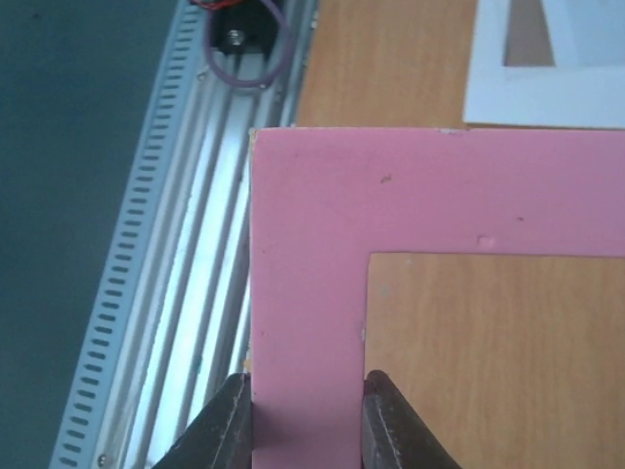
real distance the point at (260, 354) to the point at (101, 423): 359 mm.
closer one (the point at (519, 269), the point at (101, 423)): The point at (519, 269).
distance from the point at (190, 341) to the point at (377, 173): 329 mm.
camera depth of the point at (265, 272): 83 mm.
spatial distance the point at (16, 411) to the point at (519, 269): 436 mm.
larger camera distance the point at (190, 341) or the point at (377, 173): The point at (190, 341).
